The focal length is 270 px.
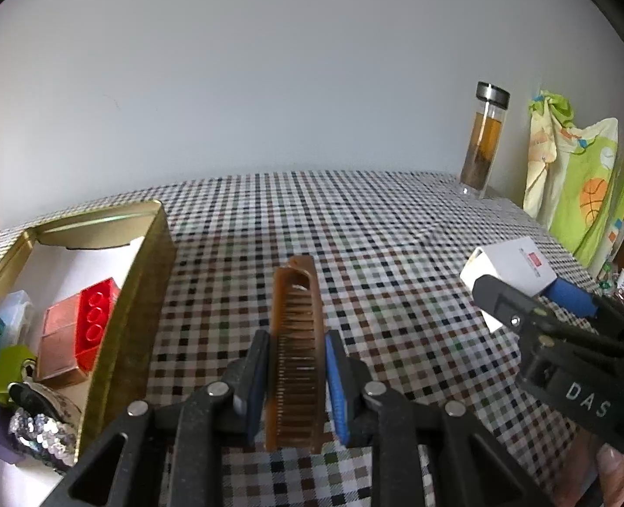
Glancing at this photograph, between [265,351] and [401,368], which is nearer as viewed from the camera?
[265,351]

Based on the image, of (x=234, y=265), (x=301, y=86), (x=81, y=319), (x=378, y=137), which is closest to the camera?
(x=81, y=319)

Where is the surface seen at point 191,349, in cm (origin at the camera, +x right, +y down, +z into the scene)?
(-7.5, 6.0, 14.7)

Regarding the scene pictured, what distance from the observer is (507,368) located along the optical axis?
14.6cm

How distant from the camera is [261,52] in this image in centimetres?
28.4

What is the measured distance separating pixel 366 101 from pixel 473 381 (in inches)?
15.46

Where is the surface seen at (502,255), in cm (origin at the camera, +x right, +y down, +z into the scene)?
(11.0, -0.1, 12.4)

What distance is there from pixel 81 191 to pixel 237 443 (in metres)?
0.46

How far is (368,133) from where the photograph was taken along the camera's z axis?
1.306ft

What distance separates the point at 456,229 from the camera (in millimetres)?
302

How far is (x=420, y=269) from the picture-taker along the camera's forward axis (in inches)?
9.05

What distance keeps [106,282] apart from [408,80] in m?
0.48

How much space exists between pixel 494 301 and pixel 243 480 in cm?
14.9

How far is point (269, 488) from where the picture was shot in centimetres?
8.8

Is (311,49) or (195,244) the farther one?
(311,49)

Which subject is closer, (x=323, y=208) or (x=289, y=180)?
(x=323, y=208)

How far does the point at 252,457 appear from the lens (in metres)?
0.10

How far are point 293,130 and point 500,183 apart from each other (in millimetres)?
522

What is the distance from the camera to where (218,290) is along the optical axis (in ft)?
0.62

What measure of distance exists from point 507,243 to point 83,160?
20.37 inches

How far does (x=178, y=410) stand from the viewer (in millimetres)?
65

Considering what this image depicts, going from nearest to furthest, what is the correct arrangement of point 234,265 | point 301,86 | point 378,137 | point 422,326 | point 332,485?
point 332,485 → point 422,326 → point 234,265 → point 301,86 → point 378,137

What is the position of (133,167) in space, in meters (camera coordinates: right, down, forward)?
(-0.268, -0.137, 0.324)
